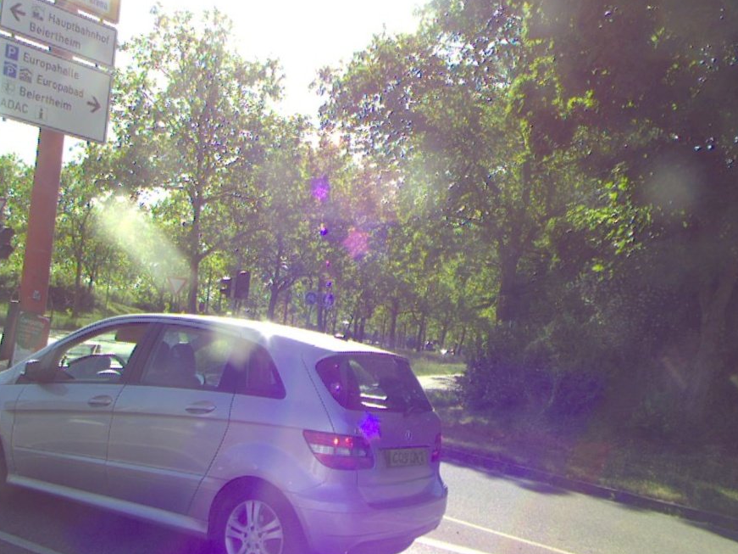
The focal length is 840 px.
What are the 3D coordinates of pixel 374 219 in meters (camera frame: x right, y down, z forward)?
(0.18, -2.06, 31.74)

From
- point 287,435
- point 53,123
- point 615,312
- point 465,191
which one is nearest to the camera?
point 287,435

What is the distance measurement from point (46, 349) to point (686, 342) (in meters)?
12.5

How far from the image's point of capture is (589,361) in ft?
51.0

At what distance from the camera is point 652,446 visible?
14003 mm

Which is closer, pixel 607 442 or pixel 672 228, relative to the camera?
pixel 672 228

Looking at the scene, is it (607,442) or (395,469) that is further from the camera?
(607,442)

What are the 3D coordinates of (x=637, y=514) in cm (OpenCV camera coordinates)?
(334, 285, 1038)

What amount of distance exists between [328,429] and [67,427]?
2.15 m

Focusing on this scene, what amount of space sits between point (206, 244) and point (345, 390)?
103ft

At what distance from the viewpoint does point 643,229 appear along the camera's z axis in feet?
45.3

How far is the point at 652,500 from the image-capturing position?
10.9 m

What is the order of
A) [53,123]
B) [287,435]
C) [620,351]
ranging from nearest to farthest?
[287,435], [53,123], [620,351]

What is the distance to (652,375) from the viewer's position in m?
15.7

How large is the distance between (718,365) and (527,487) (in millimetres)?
4197

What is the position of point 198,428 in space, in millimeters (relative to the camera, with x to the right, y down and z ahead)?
(-1094, 933, 5260)

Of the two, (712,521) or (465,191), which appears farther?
(465,191)

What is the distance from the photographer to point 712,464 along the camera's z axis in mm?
12847

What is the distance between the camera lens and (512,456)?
12.9 meters

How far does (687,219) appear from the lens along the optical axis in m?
14.3

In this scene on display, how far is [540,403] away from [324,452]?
1252cm

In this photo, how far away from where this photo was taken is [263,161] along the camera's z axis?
3381cm

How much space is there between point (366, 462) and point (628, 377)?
11.9 m
